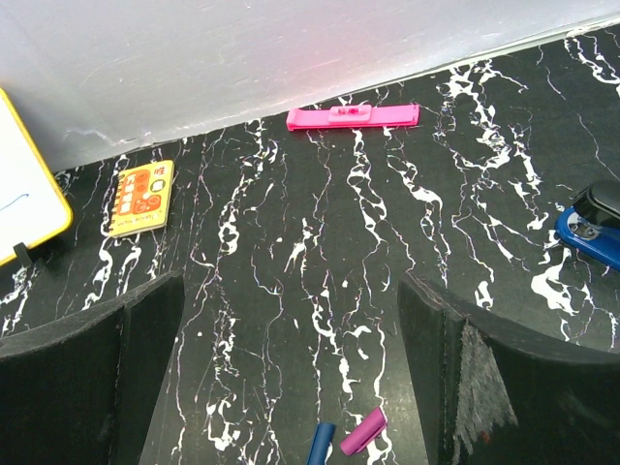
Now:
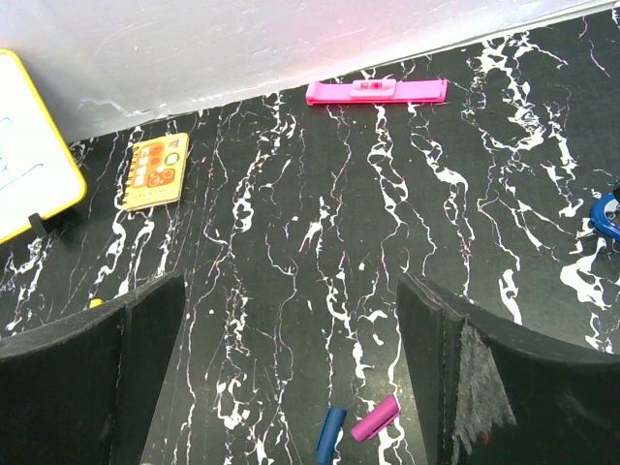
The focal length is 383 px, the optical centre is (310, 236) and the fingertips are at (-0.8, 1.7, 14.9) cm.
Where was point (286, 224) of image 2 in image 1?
[271, 245]
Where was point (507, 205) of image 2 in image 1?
[479, 221]
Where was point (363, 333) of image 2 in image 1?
[349, 348]
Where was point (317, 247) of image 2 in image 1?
[301, 267]
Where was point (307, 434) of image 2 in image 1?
[298, 451]
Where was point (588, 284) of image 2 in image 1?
[557, 292]
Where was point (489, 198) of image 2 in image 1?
[463, 214]
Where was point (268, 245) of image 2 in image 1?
[254, 266]
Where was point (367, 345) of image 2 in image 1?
[353, 360]
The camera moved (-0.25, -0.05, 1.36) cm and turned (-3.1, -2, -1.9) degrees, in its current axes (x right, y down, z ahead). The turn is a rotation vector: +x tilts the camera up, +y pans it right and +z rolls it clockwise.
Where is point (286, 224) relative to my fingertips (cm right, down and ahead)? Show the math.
Same point in image 1: (271, 245)
Lens distortion: small
Without the rotation = (271, 245) rotated by (3.1, 2, 1.9) degrees = (285, 223)
Disparity in x = 285 - 286 = -1 px, too small to triangulate
Depth by eye ≈ 39.7 cm
Right of the camera = (x - centre x) * depth / focal length = (286 - 310) * 39.7 / 383 = -2.5 cm
Down from the camera = (y - centre y) * depth / focal length = (224 - 236) * 39.7 / 383 = -1.2 cm
Offset = (right, down, depth) - fingertips = (-2.5, -1.2, 39.7) - (-0.8, 1.7, 14.9) = (-1.7, -2.9, 24.8) cm
Is that point where the fingertips would close? no
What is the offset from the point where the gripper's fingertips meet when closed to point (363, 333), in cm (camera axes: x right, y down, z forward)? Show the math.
Same point in image 1: (349, 348)
Lens distortion: small
Without the rotation = (349, 348) rotated by (3.1, 2, 1.9) degrees = (359, 328)
Disparity in y = 328 - 333 = -5 px, too small to triangulate
Depth by eye ≈ 32.4 cm
Right of the camera = (x - centre x) * depth / focal length = (363 - 310) * 32.4 / 383 = 4.5 cm
Down from the camera = (y - centre y) * depth / focal length = (333 - 236) * 32.4 / 383 = 8.2 cm
Offset = (right, down, depth) - fingertips = (4.5, 8.2, 32.4) - (-0.8, 1.7, 14.9) = (5.3, 6.5, 17.5) cm
Is that point where the fingertips would close? no
